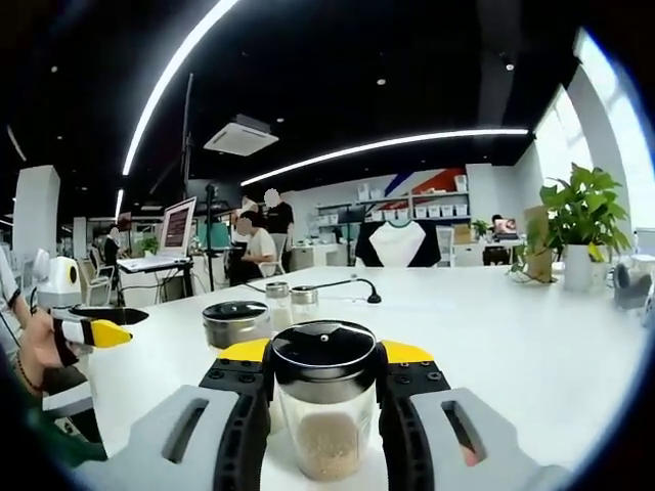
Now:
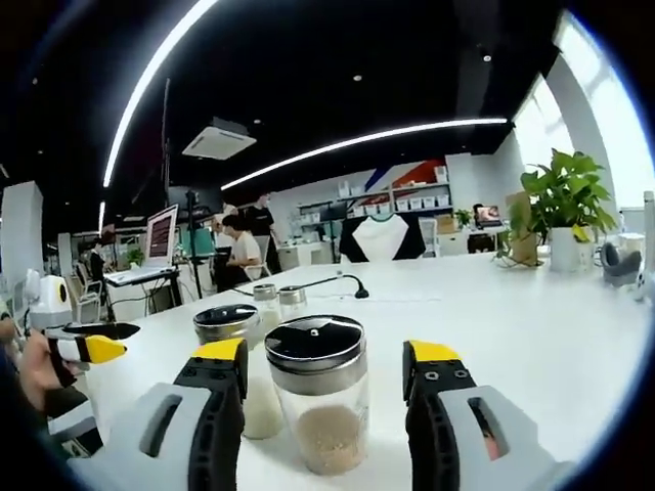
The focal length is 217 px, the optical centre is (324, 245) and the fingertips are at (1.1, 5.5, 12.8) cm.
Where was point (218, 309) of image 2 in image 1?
[228, 304]
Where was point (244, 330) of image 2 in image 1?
[252, 328]
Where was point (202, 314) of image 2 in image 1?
[212, 308]
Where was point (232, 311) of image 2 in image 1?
[243, 307]
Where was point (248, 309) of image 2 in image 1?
[258, 306]
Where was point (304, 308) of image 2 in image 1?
[315, 309]
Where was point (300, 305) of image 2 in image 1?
[311, 306]
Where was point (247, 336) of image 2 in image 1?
[258, 334]
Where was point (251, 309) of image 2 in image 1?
[261, 306]
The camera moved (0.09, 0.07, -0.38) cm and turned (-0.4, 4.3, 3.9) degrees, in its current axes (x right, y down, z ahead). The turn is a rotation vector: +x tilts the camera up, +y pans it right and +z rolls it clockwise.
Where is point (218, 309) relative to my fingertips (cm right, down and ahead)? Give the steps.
In image 1: (228, 304)
Lens distortion: too large to triangulate
Depth ≈ 16.0 cm
Right of the camera ≈ -8.9 cm
Down from the camera ≈ 5.4 cm
From the fingertips = (right, down, depth) - fingertips = (-8.9, 5.4, 16.0) - (1.1, 5.5, 12.8) = (-10.0, -0.1, 3.2) cm
Is that point where the fingertips would close? no
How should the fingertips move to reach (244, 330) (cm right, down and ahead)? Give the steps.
In image 1: (252, 328)
Lens distortion: small
With the camera's turn undone = (252, 328) rotated by (0.4, -4.3, -3.9) degrees = (240, 334)
Disparity in x = 240 - 244 = -4 px, too small to triangulate
Depth ≈ 13.4 cm
Right of the camera ≈ -5.6 cm
Down from the camera ≈ 5.9 cm
From the fingertips = (right, down, depth) - fingertips = (-5.6, 5.9, 13.4) - (1.1, 5.5, 12.8) = (-6.7, 0.4, 0.6) cm
Is that point where the fingertips would close? no
